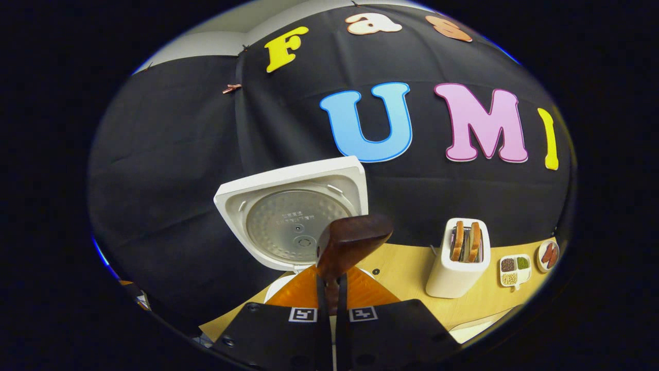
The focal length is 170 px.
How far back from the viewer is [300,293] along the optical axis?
0.08 meters

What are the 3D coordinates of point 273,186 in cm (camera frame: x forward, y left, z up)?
(20.0, 7.1, 0.4)

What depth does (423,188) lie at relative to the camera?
0.49 metres

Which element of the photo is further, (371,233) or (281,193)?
(281,193)

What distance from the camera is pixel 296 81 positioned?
1.606 ft

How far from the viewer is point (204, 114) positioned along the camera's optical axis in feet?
1.76

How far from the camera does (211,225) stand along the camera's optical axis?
67.2 cm

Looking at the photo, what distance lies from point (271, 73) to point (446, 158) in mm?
754

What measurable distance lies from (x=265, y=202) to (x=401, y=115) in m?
0.47

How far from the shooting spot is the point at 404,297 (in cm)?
30.8

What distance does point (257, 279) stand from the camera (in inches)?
29.58

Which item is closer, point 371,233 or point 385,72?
point 371,233

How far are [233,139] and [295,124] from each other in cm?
30.9

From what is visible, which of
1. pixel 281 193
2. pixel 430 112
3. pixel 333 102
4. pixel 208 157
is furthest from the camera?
pixel 208 157

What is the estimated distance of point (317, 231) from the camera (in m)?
0.25

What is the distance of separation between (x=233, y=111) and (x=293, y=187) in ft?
2.14

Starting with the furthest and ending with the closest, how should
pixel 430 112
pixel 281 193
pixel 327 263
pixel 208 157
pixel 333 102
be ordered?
pixel 208 157
pixel 333 102
pixel 430 112
pixel 281 193
pixel 327 263

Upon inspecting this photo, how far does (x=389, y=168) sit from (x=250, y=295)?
118.2cm

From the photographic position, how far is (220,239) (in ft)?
2.26

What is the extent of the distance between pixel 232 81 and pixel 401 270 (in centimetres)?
113.7

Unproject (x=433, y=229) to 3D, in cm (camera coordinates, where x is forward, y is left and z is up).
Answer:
(52.0, -39.5, -17.3)

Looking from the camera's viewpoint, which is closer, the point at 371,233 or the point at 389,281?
the point at 371,233

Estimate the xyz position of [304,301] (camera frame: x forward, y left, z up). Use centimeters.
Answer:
(7.4, 1.5, -7.5)
